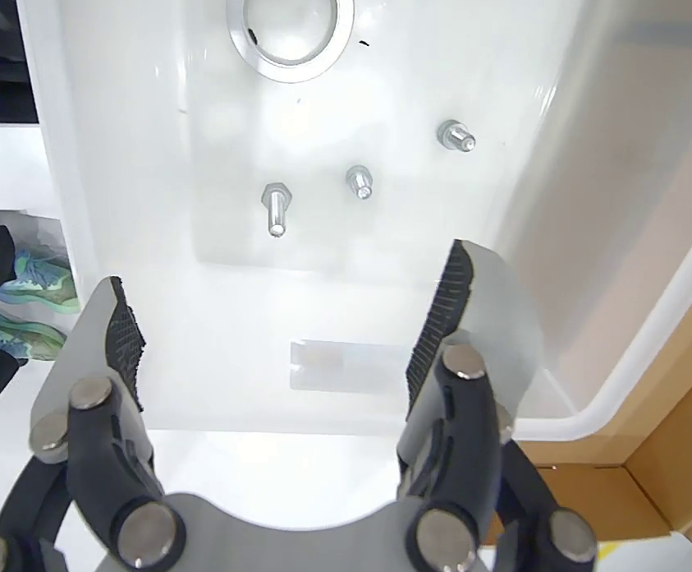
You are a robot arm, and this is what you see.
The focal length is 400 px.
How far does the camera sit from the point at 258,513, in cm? About 37.1 cm from the camera.
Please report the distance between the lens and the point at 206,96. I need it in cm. Around 16.7 cm.
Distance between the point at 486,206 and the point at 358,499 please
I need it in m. Around 0.292 m.
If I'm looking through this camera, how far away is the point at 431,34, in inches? That's 6.5 in.
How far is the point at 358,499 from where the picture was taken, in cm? 37.0 cm from the camera.
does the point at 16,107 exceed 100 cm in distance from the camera no
